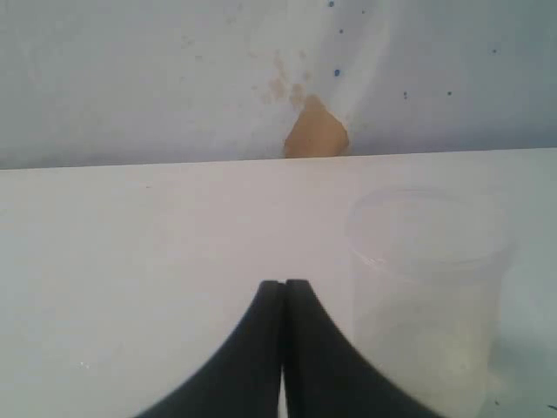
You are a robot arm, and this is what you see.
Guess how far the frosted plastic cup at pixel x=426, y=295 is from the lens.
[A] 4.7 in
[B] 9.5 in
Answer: [B] 9.5 in
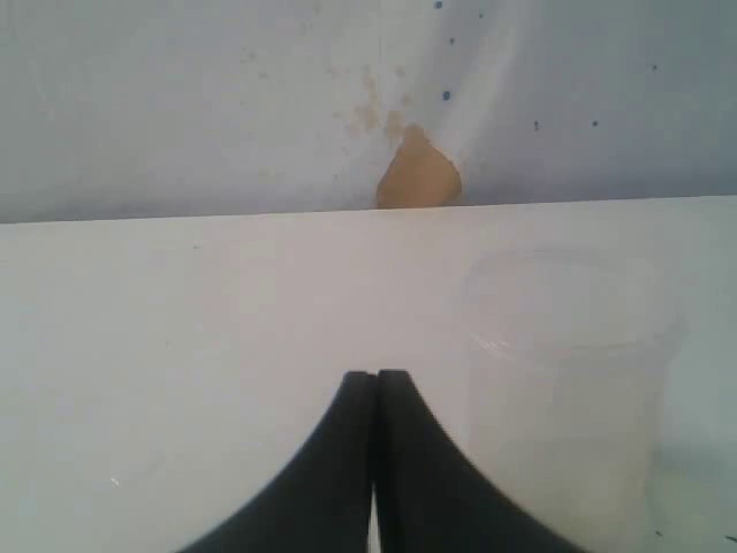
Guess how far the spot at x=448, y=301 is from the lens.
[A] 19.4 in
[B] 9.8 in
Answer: [A] 19.4 in
